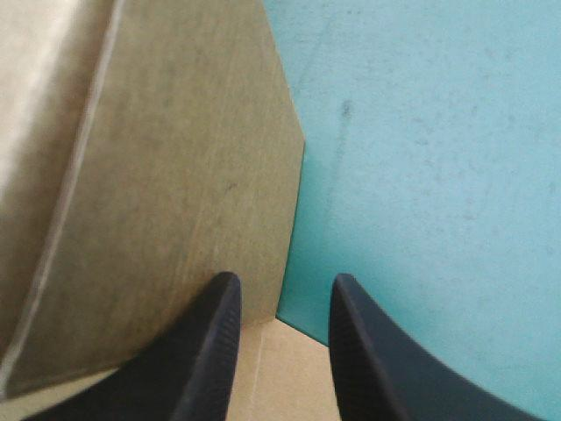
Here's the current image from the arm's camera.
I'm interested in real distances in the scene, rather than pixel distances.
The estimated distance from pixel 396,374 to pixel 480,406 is 1.4 cm.
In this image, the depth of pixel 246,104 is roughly 12.8 cm.
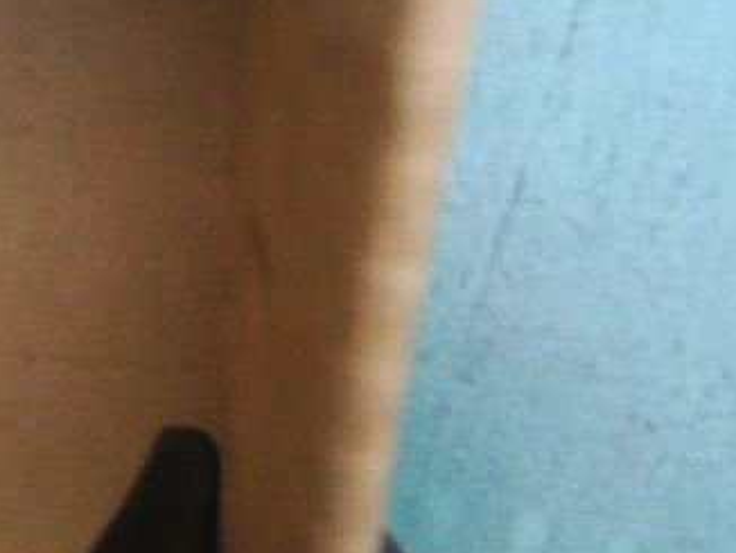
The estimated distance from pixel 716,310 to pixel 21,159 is 17.3 cm.
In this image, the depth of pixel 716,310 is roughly 27.6 cm.
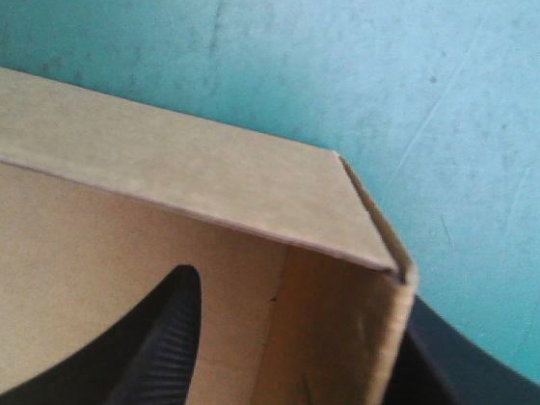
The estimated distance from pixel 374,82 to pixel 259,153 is 5.9 cm.
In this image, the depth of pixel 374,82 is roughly 16.9 cm.
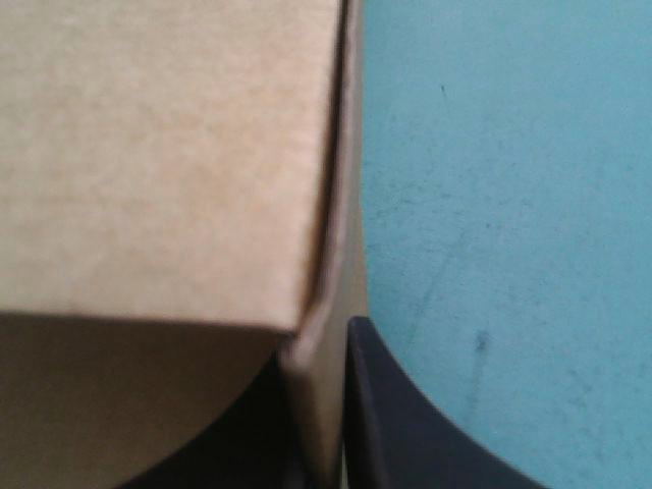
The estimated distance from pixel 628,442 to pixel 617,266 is 7.8 cm.
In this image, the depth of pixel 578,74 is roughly 28.3 cm.
